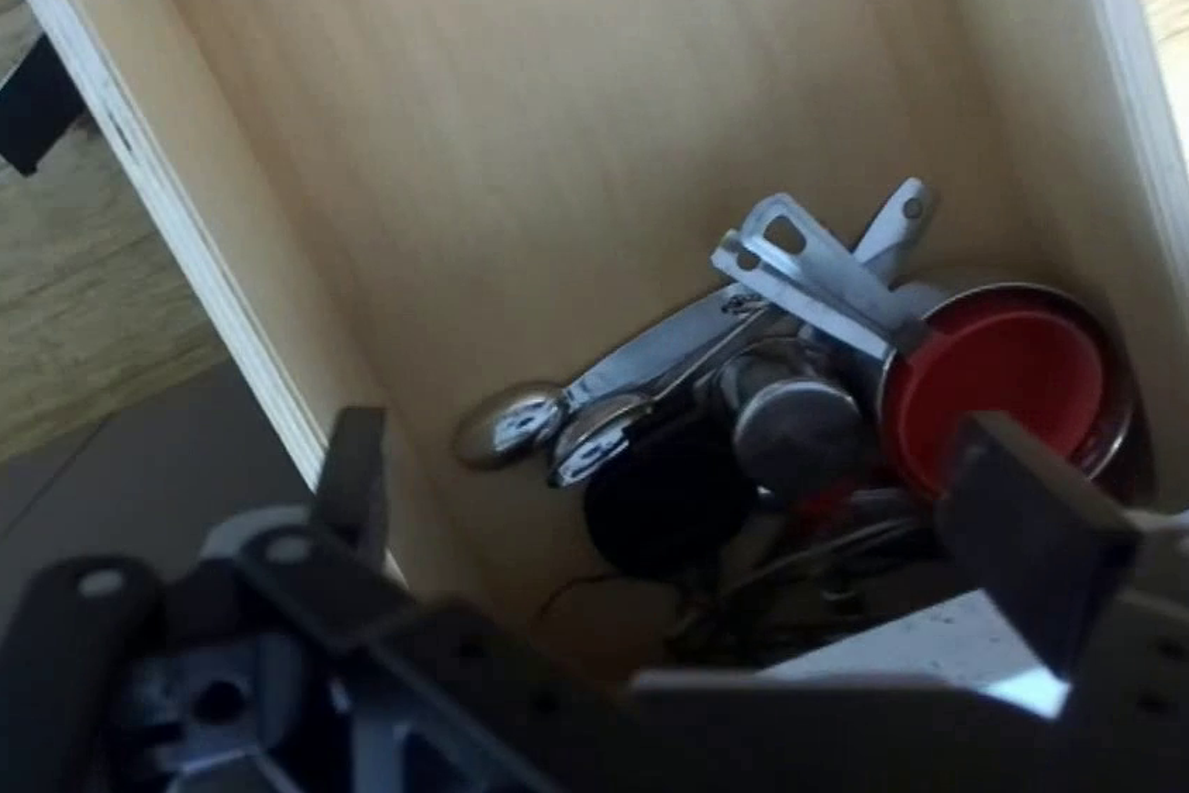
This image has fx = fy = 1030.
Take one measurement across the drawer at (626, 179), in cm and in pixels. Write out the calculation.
Actual size ≈ 27.2 cm
Opposite edges: (180, 260), (1160, 83)
Size in pixels = sqrt((1160 - 180)^2 + (260 - 83)^2) = 996 px
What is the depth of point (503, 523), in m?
0.41
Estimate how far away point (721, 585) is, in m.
0.41
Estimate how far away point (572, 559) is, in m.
0.42
